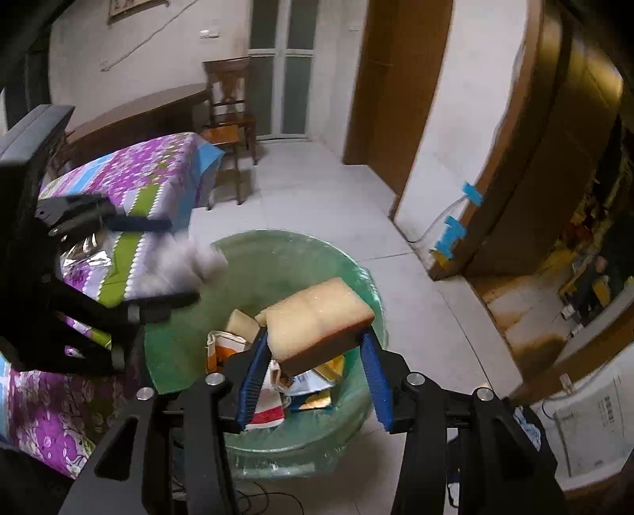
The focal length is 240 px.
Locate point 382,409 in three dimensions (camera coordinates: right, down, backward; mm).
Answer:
(22, 46, -68)

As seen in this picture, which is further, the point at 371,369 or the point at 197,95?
the point at 197,95

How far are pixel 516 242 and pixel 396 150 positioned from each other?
1.124 meters

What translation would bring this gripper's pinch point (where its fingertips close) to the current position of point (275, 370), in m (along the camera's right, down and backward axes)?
(-0.055, 0.094, -0.165)

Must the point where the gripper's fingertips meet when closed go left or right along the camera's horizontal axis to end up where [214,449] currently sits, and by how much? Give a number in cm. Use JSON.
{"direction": "left", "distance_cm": 2.7}

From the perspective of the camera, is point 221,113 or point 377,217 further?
point 221,113

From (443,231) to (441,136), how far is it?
507 mm

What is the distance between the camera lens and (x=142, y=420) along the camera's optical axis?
0.156ft

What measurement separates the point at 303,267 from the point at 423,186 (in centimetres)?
119.7

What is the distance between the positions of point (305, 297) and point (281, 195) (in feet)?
5.469

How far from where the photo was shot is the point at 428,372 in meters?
0.945

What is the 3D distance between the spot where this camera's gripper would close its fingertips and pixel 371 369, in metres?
0.045

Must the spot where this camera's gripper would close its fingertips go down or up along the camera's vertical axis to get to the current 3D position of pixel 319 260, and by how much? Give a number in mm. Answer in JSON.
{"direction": "up", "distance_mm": 49}

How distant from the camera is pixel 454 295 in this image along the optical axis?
48.93 inches

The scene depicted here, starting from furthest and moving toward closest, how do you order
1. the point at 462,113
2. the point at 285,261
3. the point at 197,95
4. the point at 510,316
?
the point at 510,316
the point at 197,95
the point at 462,113
the point at 285,261

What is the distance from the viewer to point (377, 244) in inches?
56.66

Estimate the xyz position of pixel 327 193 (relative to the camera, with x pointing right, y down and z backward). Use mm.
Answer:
(80, -570, -1745)

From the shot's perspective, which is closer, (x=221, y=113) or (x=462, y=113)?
(x=462, y=113)

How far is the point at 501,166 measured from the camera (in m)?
0.736

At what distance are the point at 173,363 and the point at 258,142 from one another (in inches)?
102.23

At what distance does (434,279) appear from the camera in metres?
1.295

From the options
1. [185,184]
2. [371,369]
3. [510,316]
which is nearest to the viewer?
[371,369]

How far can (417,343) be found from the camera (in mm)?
1039

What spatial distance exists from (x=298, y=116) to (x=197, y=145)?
2110 mm

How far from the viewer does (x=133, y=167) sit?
389 mm

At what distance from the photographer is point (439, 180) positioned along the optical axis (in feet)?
3.582

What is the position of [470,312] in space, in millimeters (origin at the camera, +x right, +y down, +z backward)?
(881, 243, -1173)
